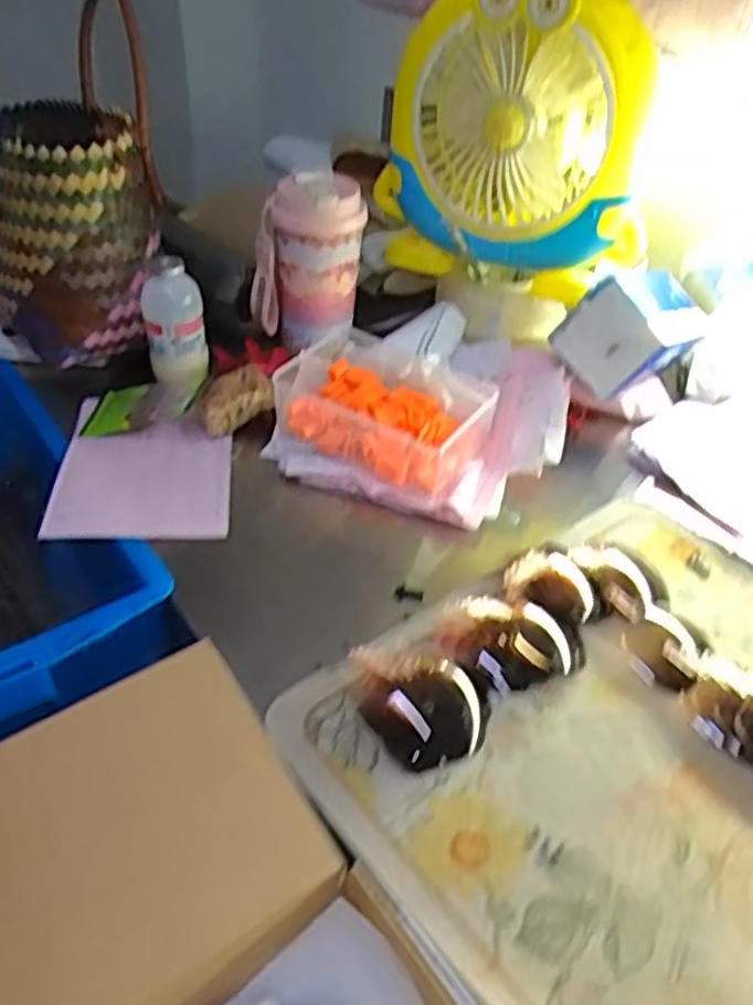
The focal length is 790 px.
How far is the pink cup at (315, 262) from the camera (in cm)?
75.8
